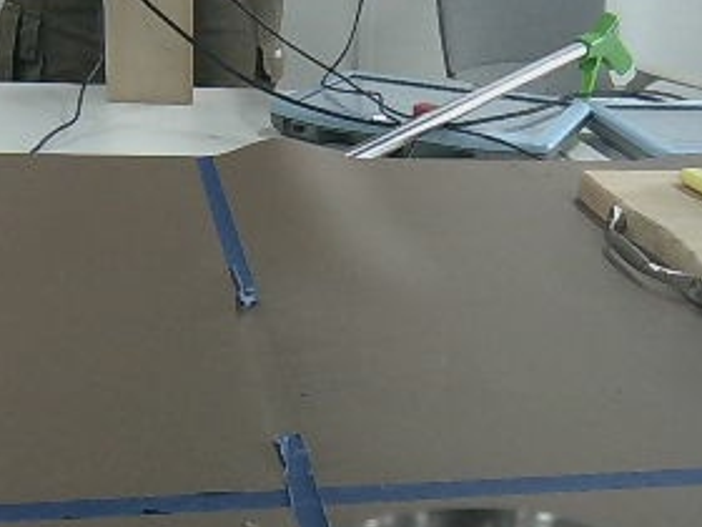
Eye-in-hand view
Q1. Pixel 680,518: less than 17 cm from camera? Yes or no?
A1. No.

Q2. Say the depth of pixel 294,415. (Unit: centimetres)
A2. 41.9

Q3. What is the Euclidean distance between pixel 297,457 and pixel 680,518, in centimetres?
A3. 12.7

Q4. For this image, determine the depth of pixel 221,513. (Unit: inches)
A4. 14.0

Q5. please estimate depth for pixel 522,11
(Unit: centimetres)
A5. 235.3

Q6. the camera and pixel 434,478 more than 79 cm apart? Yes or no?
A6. No.

